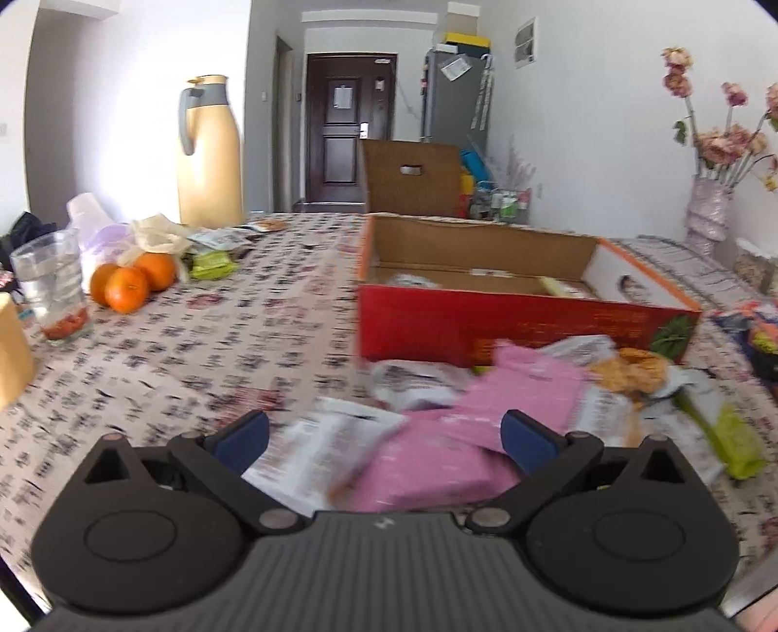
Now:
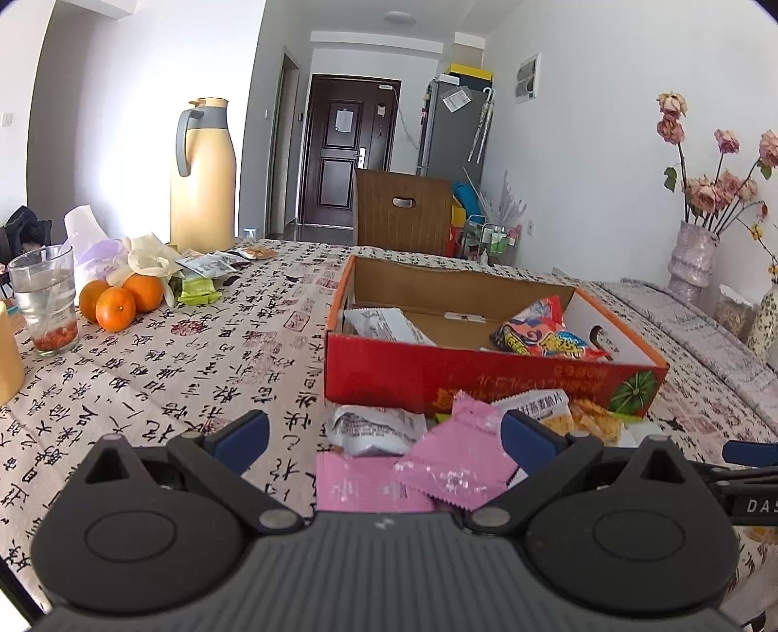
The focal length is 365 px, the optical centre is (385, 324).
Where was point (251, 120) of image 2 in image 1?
[249, 103]
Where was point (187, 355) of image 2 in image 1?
[205, 327]
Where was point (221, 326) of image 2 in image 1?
[239, 297]
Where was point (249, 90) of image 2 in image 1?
[245, 73]
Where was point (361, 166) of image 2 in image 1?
[365, 138]
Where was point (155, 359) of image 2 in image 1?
[172, 334]
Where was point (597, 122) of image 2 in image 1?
[600, 82]
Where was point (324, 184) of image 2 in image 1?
[328, 162]
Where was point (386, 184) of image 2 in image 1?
[393, 152]
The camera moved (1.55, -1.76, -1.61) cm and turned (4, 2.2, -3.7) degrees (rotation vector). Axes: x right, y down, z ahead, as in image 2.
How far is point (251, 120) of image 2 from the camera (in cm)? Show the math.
Same point in image 1: (249, 103)
Lens distortion: too large to triangulate
Depth ~ 243.1 cm
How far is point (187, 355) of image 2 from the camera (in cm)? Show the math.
Same point in image 1: (205, 327)
Lens distortion: too large to triangulate
Depth ~ 32.4 cm
